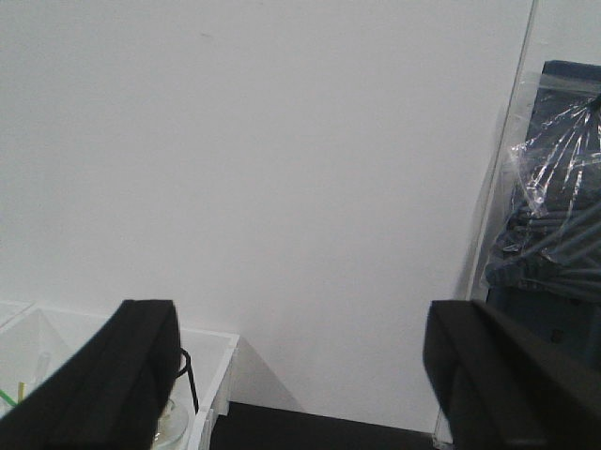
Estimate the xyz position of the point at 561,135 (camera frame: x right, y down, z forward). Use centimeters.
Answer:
(31.9, -9.6, 56.8)

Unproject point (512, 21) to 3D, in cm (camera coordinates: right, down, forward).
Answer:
(26.9, -24.4, 58.7)

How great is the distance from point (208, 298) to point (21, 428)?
2.097 feet

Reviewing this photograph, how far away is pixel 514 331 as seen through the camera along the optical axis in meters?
0.094

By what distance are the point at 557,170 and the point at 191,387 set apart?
0.532 m

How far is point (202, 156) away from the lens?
64.8 cm

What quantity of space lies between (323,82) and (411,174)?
0.569 ft

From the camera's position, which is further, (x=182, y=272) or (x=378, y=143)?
(x=182, y=272)

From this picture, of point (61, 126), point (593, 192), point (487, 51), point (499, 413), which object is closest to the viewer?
point (499, 413)

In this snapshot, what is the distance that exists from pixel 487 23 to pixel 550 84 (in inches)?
4.33

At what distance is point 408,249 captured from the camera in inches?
25.93

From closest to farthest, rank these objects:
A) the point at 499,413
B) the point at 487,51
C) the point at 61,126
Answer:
the point at 499,413, the point at 487,51, the point at 61,126

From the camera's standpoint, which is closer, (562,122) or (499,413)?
(499,413)

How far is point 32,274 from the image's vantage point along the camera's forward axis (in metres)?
0.703

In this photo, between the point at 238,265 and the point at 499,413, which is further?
the point at 238,265

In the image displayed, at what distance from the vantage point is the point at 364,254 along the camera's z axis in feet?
2.178

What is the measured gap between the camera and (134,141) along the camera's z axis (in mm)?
649

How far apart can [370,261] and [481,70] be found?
29.4 cm

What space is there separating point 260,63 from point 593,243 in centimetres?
46.7

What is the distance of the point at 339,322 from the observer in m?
0.689

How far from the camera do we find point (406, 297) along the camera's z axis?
2.209 ft

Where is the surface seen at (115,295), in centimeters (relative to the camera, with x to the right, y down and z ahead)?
(-27.8, 12.5, 70.4)

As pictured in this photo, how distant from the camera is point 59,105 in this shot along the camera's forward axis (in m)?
0.644
